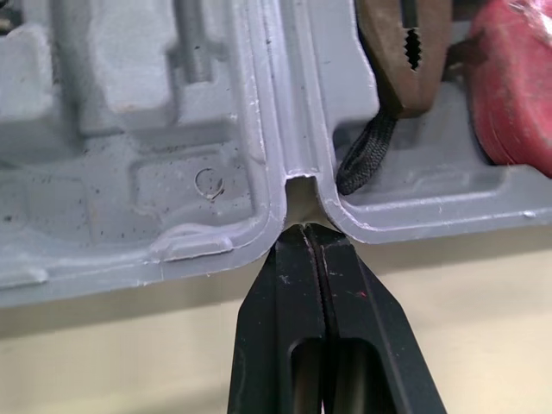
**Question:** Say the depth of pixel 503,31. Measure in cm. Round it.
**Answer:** 9 cm

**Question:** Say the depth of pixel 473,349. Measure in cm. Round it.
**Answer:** 10 cm

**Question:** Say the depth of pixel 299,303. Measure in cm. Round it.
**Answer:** 6 cm

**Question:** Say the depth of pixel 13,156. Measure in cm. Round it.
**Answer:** 9 cm

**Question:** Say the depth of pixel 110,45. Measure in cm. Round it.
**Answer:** 8 cm

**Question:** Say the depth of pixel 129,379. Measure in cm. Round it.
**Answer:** 9 cm

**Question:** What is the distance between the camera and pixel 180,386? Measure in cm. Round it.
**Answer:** 9 cm

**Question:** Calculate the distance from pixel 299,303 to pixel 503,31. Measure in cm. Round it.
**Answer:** 9 cm

